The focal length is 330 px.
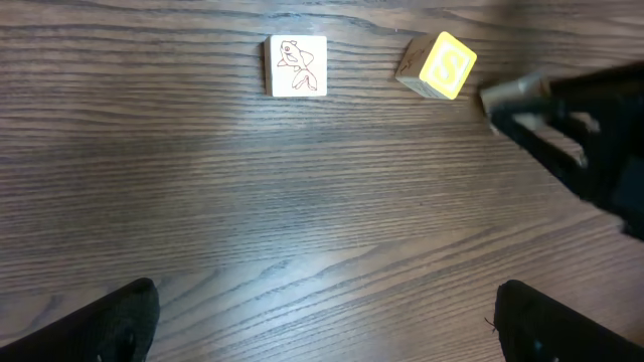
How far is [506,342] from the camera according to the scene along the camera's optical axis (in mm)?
89

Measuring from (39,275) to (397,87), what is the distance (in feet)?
0.813

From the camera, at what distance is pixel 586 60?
0.253 metres

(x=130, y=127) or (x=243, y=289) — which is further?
(x=243, y=289)

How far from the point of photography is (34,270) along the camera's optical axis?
0.619ft

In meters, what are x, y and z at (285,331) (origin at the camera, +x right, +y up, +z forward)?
(-0.029, -0.114, 0.249)

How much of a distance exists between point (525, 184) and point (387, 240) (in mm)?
129

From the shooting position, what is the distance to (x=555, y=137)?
26.6 centimetres

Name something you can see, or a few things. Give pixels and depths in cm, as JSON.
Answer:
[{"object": "fish drawing", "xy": [297, 65], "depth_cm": 16.7}]

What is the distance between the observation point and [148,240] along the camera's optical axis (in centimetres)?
20.2

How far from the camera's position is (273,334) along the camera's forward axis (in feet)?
0.809

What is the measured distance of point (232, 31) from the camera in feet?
0.597

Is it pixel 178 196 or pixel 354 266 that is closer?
pixel 178 196

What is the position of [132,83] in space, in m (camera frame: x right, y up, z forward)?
(-0.104, 0.053, 0.176)

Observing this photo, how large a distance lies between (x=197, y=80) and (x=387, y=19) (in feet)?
0.398

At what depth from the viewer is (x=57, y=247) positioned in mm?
189

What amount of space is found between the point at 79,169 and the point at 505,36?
0.285 m

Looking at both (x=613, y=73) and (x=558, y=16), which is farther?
(x=558, y=16)
